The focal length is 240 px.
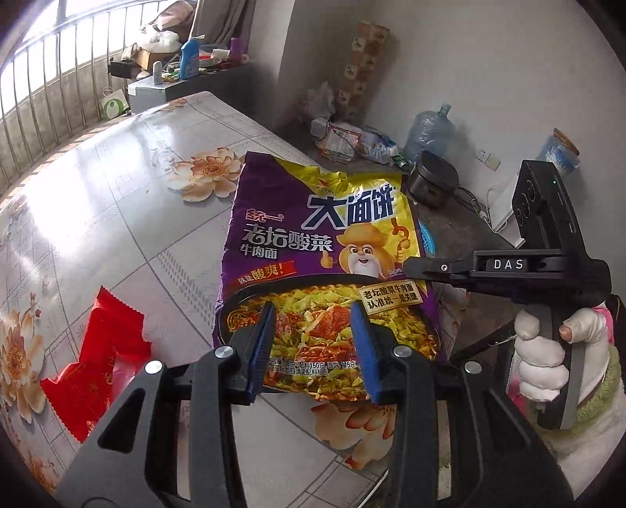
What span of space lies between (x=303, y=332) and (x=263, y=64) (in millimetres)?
1417

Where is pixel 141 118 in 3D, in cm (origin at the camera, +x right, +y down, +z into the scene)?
(-30.3, -22.6, 29.1)

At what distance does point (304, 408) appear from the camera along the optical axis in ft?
0.41

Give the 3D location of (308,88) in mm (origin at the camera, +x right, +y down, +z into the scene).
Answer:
(-39, -1013, 1274)

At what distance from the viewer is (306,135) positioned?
133.7cm

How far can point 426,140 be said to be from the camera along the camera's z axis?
1185mm

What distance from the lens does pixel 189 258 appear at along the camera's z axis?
6.87 inches

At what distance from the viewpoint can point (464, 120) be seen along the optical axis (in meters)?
1.15

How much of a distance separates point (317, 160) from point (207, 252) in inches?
43.59

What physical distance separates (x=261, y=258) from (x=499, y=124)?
1.65 metres

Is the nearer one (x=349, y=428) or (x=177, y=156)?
(x=349, y=428)

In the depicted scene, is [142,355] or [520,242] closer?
[142,355]

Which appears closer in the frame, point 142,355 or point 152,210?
point 142,355

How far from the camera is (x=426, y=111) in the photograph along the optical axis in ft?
3.80

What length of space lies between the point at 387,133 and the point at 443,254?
100.8cm

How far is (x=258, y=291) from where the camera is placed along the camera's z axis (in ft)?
0.52

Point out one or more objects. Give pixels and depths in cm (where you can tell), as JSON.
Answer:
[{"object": "red wrapper", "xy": [102, 360]}, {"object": "flowered table", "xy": [117, 219], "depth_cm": 17.7}, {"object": "black pot", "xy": [432, 184], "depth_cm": 102.6}, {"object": "water jug", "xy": [429, 131]}, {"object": "cabinet", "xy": [164, 88], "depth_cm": 61.7}]

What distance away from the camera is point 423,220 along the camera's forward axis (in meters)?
1.07
